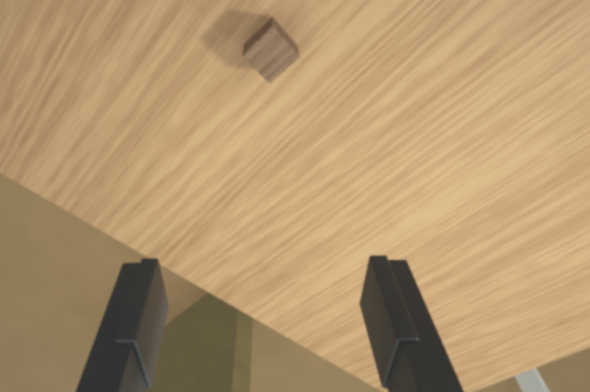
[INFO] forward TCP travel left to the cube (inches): 9.0
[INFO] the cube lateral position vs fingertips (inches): right 0.4
